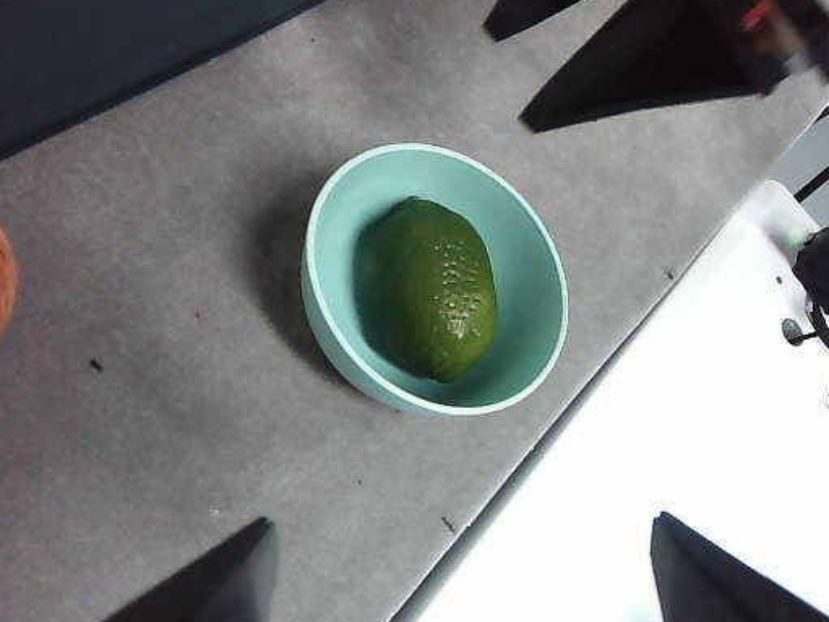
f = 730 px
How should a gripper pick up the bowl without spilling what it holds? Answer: Grip it gently by the rim and keep it level while lifting.
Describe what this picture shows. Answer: A pale teal bowl holding a single bumpy green fruit-like object sits on a grey surface, with dark gripper parts at the edges and a bright white area at the lower right.
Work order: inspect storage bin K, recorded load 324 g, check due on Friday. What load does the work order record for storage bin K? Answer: The recorded load is 324 g.
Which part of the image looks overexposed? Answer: The white area at the lower right is washed out.
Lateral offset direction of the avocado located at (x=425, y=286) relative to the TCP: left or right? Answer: left
